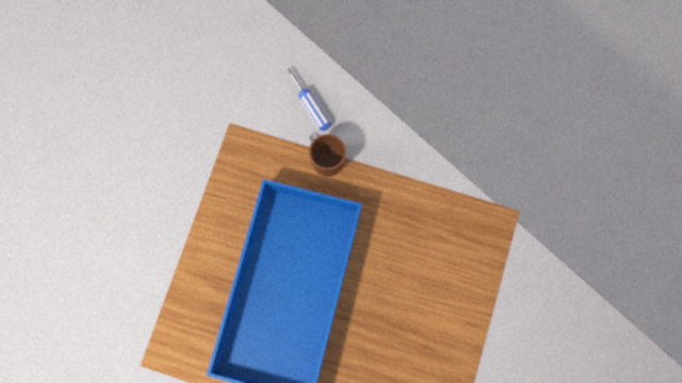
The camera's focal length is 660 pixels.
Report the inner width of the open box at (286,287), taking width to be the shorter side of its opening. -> 0.131 metres
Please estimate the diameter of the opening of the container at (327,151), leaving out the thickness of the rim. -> 0.046 metres
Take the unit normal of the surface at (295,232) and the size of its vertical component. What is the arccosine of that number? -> 0 deg
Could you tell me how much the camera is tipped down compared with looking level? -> 78 deg
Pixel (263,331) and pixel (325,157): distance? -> 0.260 metres
